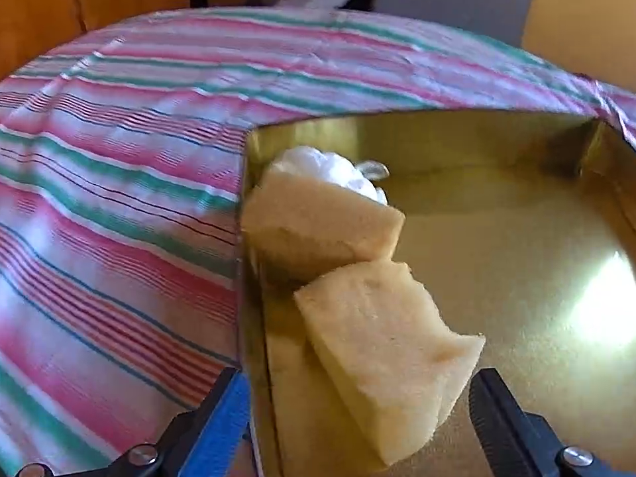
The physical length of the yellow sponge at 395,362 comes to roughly three inches.
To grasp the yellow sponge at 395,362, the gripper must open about two inches.
